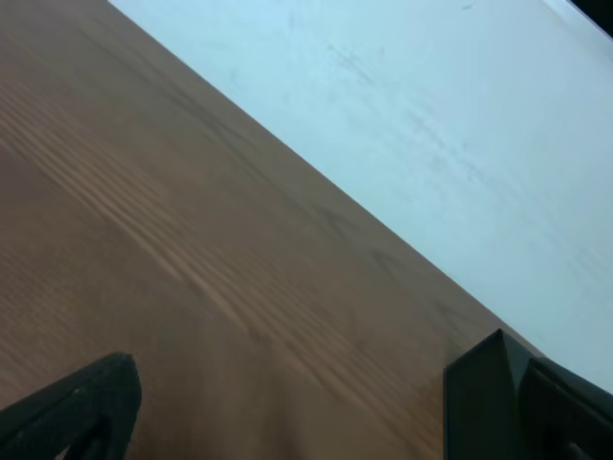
Q1. The spot at pixel (588, 289) nearer to the lens than the spot at pixel (234, 224)?
A: No
B: Yes
A1. A

Q2. From this vantage point, how far off is the spot at pixel (454, 313)?
A: 13in
B: 22in
A2. B

Q3. how far away is the spot at pixel (84, 405) from the spot at pixel (330, 261)
A: 32in
B: 63in
C: 16in
D: 128in
A3. C

Q4. Checking: how far is the spot at pixel (36, 59) from my camera right now?
A: 16in
B: 34in
A4. A

Q5. Which is farther away in this picture, the spot at pixel (519, 354) or the spot at pixel (330, 261)?
A: the spot at pixel (519, 354)
B: the spot at pixel (330, 261)
A5. B

